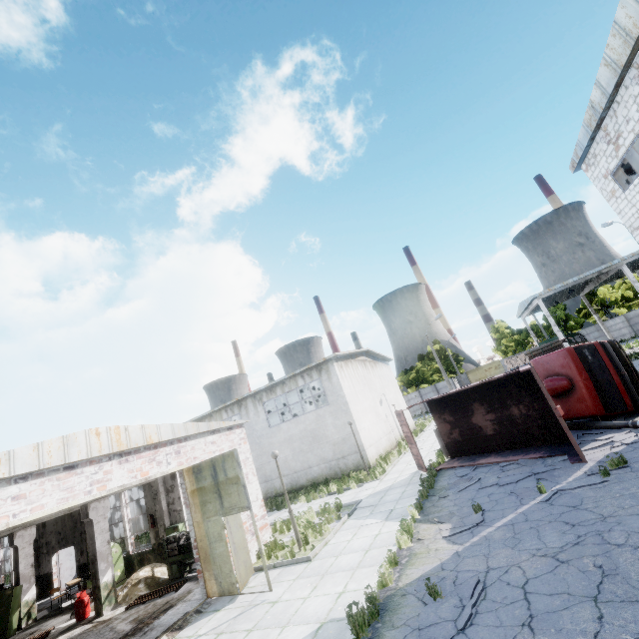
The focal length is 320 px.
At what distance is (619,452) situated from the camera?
31.6 ft

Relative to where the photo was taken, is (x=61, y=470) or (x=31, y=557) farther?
(x=31, y=557)

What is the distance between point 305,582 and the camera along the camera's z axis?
880 cm

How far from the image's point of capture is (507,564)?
6.36 meters

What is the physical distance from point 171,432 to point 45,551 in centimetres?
1752

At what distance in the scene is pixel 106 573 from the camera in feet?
40.7

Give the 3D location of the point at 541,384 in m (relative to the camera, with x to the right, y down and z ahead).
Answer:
(7.20, 2.12, 10.35)

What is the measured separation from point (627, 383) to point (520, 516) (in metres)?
8.94

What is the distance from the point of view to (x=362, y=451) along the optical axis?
21609 millimetres

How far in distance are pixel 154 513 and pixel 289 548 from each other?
8066 mm

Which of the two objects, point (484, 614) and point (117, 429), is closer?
point (484, 614)

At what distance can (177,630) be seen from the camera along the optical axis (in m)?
8.66

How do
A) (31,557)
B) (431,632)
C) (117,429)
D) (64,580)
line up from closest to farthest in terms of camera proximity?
1. (431,632)
2. (117,429)
3. (31,557)
4. (64,580)

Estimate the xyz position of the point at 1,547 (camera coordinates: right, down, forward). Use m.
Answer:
(-21.94, 15.74, 22.05)

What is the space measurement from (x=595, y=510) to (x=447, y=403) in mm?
8702

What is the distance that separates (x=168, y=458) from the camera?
10.7 m

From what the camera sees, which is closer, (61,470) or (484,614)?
(484,614)

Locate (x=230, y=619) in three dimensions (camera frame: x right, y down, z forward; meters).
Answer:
(-2.32, 7.78, 8.29)

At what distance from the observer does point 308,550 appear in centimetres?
1108

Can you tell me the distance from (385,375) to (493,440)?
20.2 metres

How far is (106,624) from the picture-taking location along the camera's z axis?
35.6 ft

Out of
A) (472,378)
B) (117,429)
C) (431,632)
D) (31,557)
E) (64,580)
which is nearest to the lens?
(431,632)

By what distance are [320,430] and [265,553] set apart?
38.6ft
